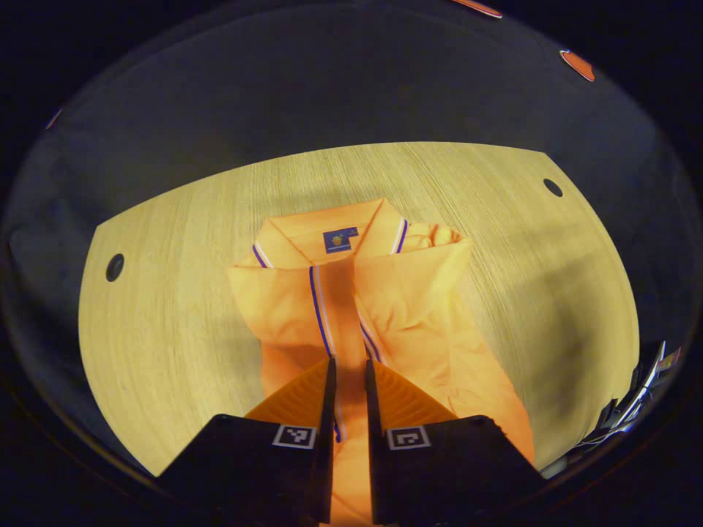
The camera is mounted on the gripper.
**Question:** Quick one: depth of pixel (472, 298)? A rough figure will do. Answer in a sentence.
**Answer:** By my estimate, pixel (472, 298) is 24 cm from the camera.

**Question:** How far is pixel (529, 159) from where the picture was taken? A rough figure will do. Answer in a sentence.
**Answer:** Pixel (529, 159) lies at roughly 37 cm from the camera.

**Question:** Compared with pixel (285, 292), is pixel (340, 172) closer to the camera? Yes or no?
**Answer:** no

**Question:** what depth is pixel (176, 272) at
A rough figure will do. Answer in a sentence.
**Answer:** The depth of pixel (176, 272) is 27 cm.

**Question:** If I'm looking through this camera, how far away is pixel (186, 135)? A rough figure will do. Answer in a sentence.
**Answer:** The estimated depth of pixel (186, 135) from the camera is 23 cm.

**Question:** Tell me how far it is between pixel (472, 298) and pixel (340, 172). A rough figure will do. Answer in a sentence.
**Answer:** Pixel (340, 172) lies at a distance from pixel (472, 298) of about 27 cm.

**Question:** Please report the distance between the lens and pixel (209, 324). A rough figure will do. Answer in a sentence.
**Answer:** Pixel (209, 324) sits 23 cm from the camera.

